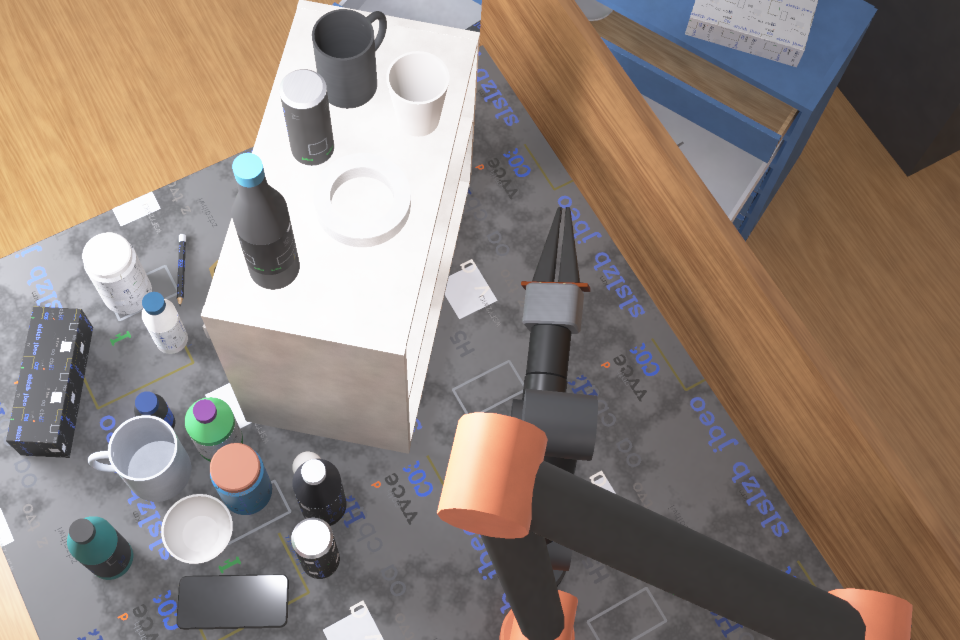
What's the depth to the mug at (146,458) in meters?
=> 1.73
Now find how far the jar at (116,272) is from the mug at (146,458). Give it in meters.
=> 0.26
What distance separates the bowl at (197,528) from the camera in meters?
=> 1.70
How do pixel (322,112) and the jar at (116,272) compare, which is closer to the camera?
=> pixel (322,112)
